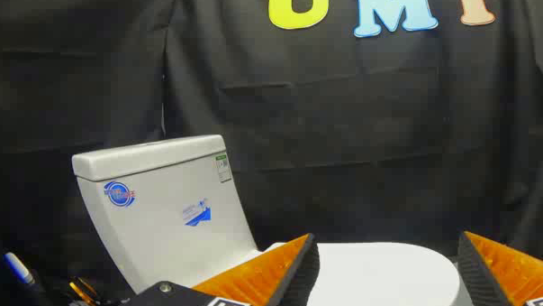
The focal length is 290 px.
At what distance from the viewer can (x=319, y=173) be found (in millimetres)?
1198

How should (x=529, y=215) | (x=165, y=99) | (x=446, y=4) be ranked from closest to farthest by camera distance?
(x=529, y=215)
(x=446, y=4)
(x=165, y=99)

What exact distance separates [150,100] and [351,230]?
1.085 metres

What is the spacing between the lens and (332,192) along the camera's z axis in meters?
1.187

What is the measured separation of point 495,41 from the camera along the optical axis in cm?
89.8

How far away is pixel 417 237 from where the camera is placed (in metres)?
1.097

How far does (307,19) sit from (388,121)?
0.645 m

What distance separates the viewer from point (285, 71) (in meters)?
1.223

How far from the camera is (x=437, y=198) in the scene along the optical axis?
1055mm

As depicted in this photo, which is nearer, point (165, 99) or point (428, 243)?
point (428, 243)

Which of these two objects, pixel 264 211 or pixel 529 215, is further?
pixel 264 211

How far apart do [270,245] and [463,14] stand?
1.473 meters

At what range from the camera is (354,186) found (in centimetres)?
115.6

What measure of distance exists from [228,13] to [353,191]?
109.4 cm

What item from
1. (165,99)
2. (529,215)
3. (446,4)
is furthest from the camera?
(165,99)

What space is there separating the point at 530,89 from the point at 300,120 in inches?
38.48

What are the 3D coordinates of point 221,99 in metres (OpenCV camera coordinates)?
(-0.235, -0.256, 1.298)

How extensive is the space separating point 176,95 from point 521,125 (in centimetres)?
151.2

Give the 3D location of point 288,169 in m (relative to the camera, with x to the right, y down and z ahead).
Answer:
(0.069, 0.076, 1.236)

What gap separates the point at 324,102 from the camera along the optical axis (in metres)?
1.176

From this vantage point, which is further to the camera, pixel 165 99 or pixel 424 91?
pixel 165 99

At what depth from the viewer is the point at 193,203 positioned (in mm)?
580

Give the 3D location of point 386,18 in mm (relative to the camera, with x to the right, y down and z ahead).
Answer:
(461, -670, 1083)
